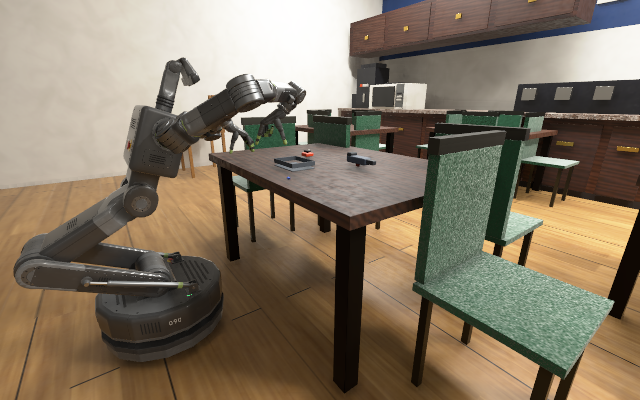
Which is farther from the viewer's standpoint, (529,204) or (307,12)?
(307,12)

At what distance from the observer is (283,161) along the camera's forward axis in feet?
4.717

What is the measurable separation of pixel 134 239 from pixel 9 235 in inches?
42.36

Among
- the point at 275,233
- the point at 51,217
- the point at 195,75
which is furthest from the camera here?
the point at 51,217

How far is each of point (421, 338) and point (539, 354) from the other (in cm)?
40.3

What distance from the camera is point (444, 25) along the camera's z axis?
4.420 meters

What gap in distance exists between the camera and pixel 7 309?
158.1 centimetres

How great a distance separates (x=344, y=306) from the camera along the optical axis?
101.7cm

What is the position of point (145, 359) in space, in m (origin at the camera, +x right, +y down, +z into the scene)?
(-0.716, 0.655, 1.221)

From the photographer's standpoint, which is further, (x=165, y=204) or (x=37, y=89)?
(x=37, y=89)

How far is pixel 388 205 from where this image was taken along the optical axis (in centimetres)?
94.0

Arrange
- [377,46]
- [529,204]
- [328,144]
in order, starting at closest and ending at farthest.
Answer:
[328,144]
[529,204]
[377,46]

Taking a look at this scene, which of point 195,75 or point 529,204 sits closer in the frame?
point 195,75

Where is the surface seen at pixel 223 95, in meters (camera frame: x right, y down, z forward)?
(-0.303, -0.328, 0.934)

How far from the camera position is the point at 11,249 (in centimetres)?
222.2

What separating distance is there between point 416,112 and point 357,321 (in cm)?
450.7

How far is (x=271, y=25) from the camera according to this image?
17.049ft

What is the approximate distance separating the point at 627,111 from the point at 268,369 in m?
4.314

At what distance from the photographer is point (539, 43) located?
4.401 m

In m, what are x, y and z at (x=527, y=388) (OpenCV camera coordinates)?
(0.802, 0.729, 1.150)

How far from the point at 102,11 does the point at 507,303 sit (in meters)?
5.299

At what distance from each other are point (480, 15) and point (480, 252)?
4.144 metres

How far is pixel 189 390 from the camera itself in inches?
44.84
